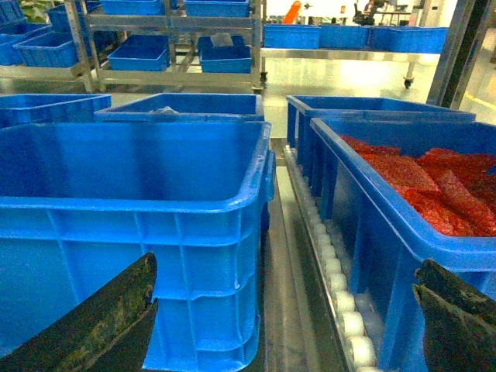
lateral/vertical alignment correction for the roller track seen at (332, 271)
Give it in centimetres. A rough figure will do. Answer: 10 centimetres to the right and 24 centimetres down
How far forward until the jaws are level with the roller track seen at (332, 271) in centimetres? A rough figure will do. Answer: About 25 centimetres
